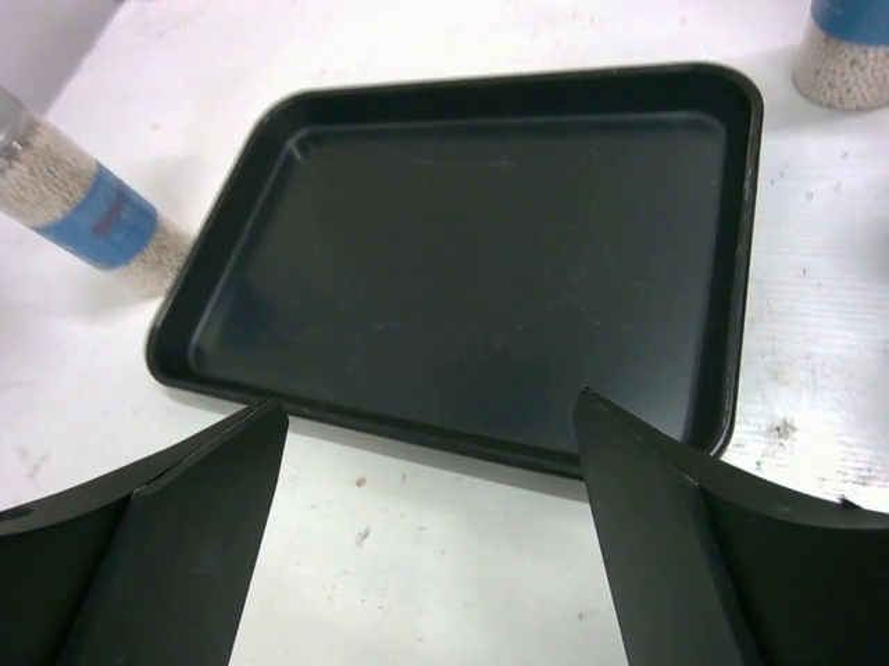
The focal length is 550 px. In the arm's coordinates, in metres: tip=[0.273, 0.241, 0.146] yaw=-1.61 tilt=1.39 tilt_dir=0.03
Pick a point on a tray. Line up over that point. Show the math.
Tray: at (459, 95)
Spot straight below the gripper: (531, 505)
Gap right in the picture ≈ -0.019 m
Gap up in the picture ≈ 0.262 m
Picture right, in the arm's axes = (cos(yaw), sin(yaw)) = (cos(-1.61), sin(-1.61)) = (-0.039, -0.999)
Picture up, in the arm's axes = (-sin(yaw), cos(yaw)) = (0.999, -0.039)
Move = gap right × picture right + gap up × picture up = -0.019 × (-0.039, -0.999) + 0.262 × (0.999, -0.039) = (0.262, 0.009) m
Target = tip + move = (0.273, 0.241) + (0.262, 0.009) = (0.535, 0.250) m
Length of the move = √(0.262² + 0.009²) = 0.262 m
Lined up already (within 0.02 m)? 0.262 ≥ 0.02, so no
